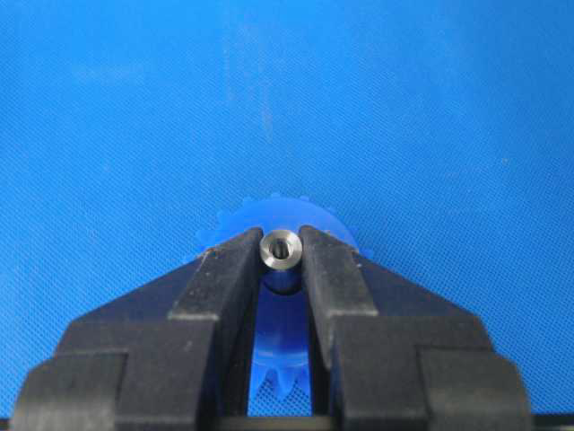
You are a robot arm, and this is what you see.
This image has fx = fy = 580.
How far into the scene is the spot at pixel column 465, row 145, counting from the camera?
a: 239 millimetres
b: 136 millimetres
a

How far are the spot at pixel column 359, row 198 and the spot at pixel column 87, row 304 from each other?
a: 107 millimetres
b: 234 millimetres
a

What depth would a depth sensor at the camera report for the spot at pixel column 359, row 198?
a: 226 millimetres
b: 367 millimetres
a

Is the camera more than 100 millimetres away from the spot at pixel column 87, row 304?
a: Yes
b: No
a

Tell me how far into the scene the spot at pixel column 181, row 192 sits, measured from the camera.
a: 459 millimetres
b: 958 millimetres
c: 220 millimetres
c

Depth to the spot at pixel column 56, row 190, please.
a: 63 millimetres
b: 116 millimetres
c: 400 millimetres
d: 216 millimetres
d

Give the 3D distance separating the spot at pixel column 84, row 189 and the spot at pixel column 465, row 145.
a: 101 millimetres
b: 45 millimetres
c: 67 millimetres
d: 151 millimetres
d

How far off is the spot at pixel column 84, row 189 from whoever took this picture?
a: 217 millimetres
b: 113 millimetres
a

